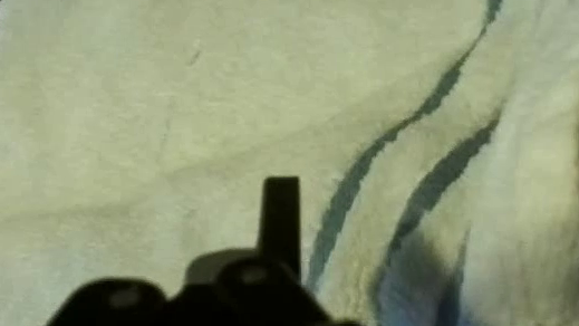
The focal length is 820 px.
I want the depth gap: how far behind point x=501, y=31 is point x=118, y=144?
Approx. 10.5 centimeters.
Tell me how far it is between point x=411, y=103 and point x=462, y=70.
Approx. 1.8 centimeters.
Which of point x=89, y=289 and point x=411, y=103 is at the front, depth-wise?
Point x=89, y=289.
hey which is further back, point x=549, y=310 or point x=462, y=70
Point x=462, y=70.
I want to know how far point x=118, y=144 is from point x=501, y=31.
Approx. 17.2 centimeters.
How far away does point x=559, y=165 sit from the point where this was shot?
Approx. 16.0 centimeters.
